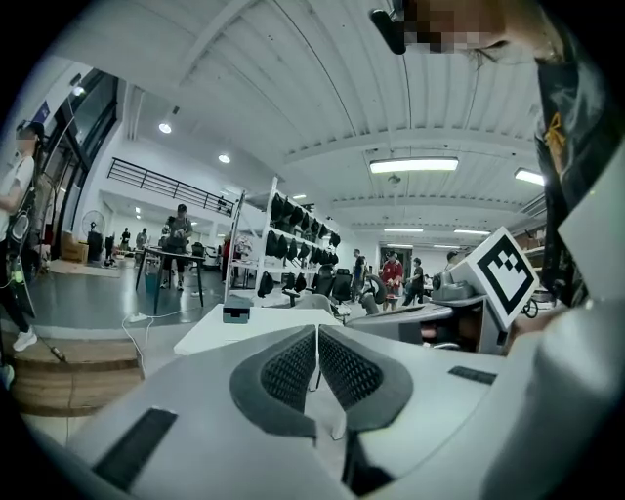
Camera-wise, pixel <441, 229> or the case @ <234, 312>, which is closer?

the case @ <234, 312>

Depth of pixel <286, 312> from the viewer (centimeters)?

99.6 cm

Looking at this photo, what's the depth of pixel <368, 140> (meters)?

1.601 m

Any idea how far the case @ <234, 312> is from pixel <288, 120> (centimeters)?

223.5 cm

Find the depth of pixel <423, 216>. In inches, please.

149.5 in

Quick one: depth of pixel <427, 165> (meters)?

1.495 m

